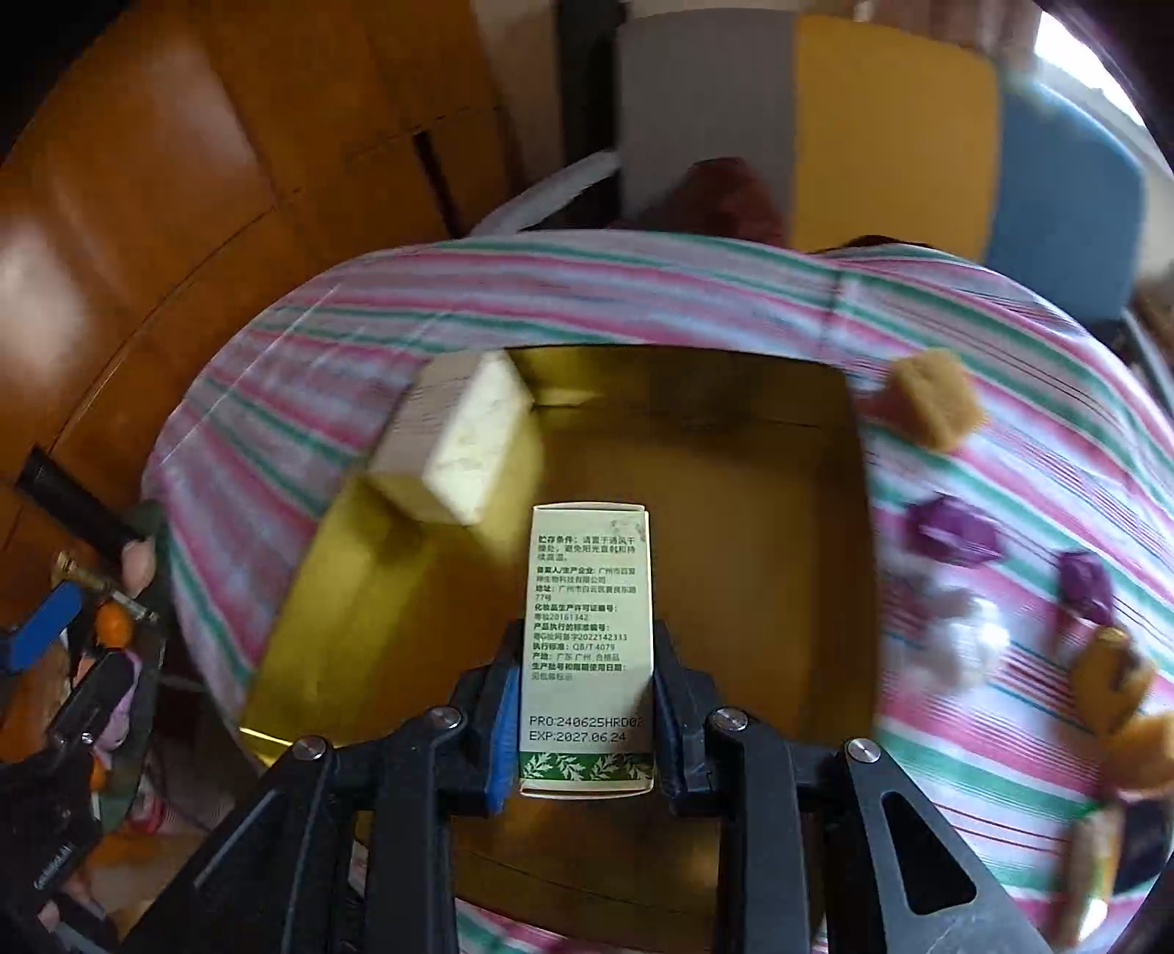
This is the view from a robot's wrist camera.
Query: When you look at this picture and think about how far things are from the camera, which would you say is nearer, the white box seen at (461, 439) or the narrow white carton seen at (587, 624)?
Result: The narrow white carton is the nearer one.
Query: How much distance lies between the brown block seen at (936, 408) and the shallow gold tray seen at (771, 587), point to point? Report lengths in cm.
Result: Looks like 16.8cm.
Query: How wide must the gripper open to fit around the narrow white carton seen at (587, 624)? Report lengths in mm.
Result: About 30mm, judging by the image.
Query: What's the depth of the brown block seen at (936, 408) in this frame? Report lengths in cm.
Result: About 22.0cm.
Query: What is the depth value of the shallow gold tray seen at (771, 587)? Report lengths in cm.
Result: The shallow gold tray seen at (771, 587) sits about 21.4cm away.
